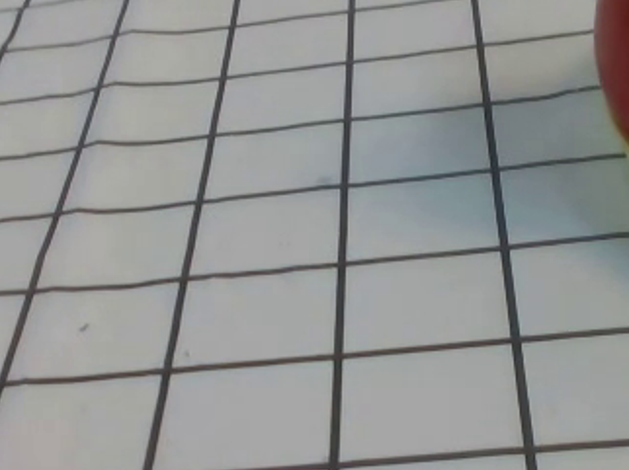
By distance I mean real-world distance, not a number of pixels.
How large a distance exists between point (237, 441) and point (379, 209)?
100 mm

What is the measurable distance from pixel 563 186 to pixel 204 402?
0.426ft

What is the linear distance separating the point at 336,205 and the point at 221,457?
10.6cm

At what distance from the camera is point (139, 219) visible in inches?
15.22

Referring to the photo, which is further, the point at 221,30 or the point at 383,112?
the point at 221,30

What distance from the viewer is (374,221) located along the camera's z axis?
36.4 centimetres

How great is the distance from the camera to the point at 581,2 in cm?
44.6

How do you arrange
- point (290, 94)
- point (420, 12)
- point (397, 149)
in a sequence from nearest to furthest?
point (397, 149), point (290, 94), point (420, 12)

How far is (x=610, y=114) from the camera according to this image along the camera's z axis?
345 mm

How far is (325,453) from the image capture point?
29.1cm

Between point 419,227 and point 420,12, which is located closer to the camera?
point 419,227

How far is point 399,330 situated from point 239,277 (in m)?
0.06

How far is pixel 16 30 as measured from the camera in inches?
20.11

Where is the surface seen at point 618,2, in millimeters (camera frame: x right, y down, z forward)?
(81, -62, 322)

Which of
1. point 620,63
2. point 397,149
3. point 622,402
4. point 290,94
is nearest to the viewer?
point 622,402

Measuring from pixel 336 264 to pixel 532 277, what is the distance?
0.06m

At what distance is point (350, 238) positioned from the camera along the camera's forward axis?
35.9cm

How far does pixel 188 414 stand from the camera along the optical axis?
0.31 m

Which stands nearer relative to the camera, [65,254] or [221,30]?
[65,254]

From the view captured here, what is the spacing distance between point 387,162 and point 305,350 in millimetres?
89

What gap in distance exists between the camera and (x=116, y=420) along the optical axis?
314 millimetres

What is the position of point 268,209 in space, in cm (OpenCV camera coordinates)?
(-1.5, -0.8, 37.9)

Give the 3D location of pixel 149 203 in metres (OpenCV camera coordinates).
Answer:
(-0.054, -0.010, 0.392)
